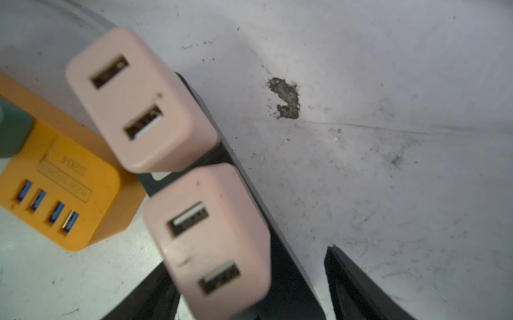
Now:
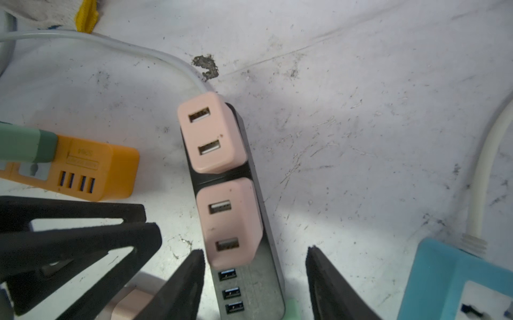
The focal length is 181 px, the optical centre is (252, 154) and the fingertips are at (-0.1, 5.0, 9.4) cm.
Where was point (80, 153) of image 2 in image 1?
[65, 164]
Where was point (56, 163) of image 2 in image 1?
[19, 162]
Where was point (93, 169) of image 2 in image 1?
[80, 199]
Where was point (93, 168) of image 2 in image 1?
[80, 198]
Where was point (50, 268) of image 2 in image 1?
out of view
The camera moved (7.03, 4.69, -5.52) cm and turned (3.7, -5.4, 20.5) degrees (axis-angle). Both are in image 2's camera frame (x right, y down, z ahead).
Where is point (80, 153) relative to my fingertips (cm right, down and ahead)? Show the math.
Same point in image 1: (65, 164)
Lens distortion: small
Corrected for the turn = (65, 164) rotated by (-3.7, 5.4, -20.5) degrees = (110, 232)
Shift in y = 232 - 153 = 79 px
Pixels from centre = 232 - 154 = 78 px
Depth = (focal length × move down - pixels from centre × move ahead) / shift = (181 × 4.69 - 78 × (-5.52)) / 79 = (848.89 - (-430.56)) / 79 = 1279.45 / 79 = 16.2 cm
Right of the camera = (x - centre x) × depth / focal length = (80 - 252) × 16.2 / 181 = -15.4 cm
Down from the camera = (y - centre y) × depth / focal length = (153 - 154) × 16.2 / 181 = -0.1 cm
From the fingertips = (right, down, depth) - fingertips = (-15.4, -0.1, 16.2) - (-0.1, 5.0, 9.4) = (-15.3, -5.1, 6.8) cm
Would the fingertips close on that exact spot? no
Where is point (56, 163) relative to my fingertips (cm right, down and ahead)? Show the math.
Same point in image 1: (19, 162)
Lens distortion: small
Corrected for the turn = (19, 162) rotated by (-3.7, 5.4, -20.5) degrees = (73, 244)
Shift in y = 244 - 163 = 81 px
Pixels from centre = 244 - 154 = 90 px
Depth = (focal length × move down - pixels from centre × move ahead) / shift = (181 × 4.69 - 90 × (-5.52)) / 81 = (848.89 - (-496.8)) / 81 = 1345.69 / 81 = 16.6 cm
Right of the camera = (x - centre x) × depth / focal length = (56 - 252) × 16.6 / 181 = -18.0 cm
Down from the camera = (y - centre y) × depth / focal length = (163 - 154) × 16.6 / 181 = 0.8 cm
From the fingertips = (right, down, depth) - fingertips = (-18.0, 0.8, 16.6) - (-0.1, 5.0, 9.4) = (-17.9, -4.2, 7.2) cm
Would the fingertips close on that exact spot? no
